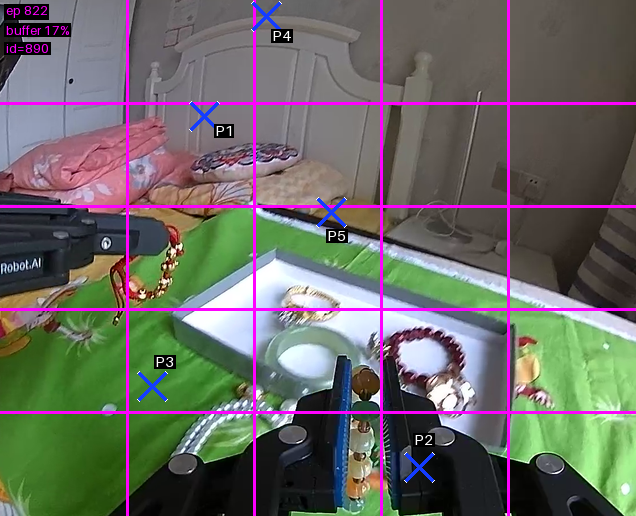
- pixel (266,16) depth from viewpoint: 1179 mm
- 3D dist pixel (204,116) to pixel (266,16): 560 mm
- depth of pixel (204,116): 1528 mm
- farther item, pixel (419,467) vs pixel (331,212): pixel (331,212)
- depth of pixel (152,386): 256 mm
